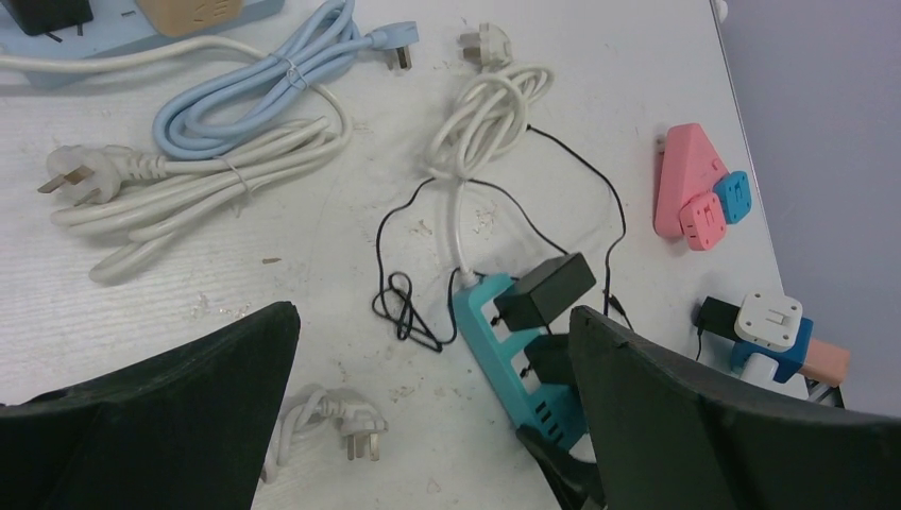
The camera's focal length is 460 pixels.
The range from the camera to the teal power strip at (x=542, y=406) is 37.7 centimeters.
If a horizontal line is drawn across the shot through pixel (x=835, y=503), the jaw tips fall above it.
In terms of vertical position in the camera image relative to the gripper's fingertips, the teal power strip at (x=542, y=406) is further down.
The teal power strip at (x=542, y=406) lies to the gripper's right.
